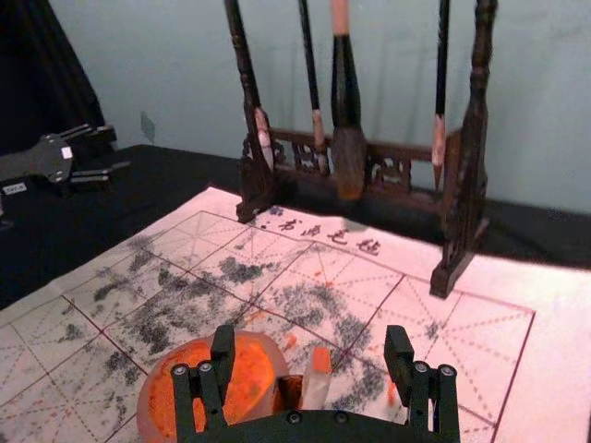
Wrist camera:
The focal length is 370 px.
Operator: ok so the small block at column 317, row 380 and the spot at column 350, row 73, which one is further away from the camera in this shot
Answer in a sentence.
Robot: Of the small block at column 317, row 380 and the spot at column 350, row 73, the camera is farther from the spot at column 350, row 73.
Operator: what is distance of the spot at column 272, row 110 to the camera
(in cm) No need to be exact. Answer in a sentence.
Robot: The camera sees the spot at column 272, row 110 at a depth of 55 cm.
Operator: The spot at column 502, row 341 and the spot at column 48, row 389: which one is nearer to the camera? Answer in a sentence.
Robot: Weighing the spot at column 502, row 341 against the spot at column 48, row 389 for camera distance, the nearer is the spot at column 502, row 341.
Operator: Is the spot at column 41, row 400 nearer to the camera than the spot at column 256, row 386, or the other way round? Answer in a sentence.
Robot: Between the spot at column 256, row 386 and the spot at column 41, row 400, the lens is nearest to the spot at column 256, row 386.
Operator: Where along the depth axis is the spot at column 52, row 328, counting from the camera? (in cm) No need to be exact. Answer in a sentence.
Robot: Looking through the camera, the spot at column 52, row 328 is about 35 cm away.
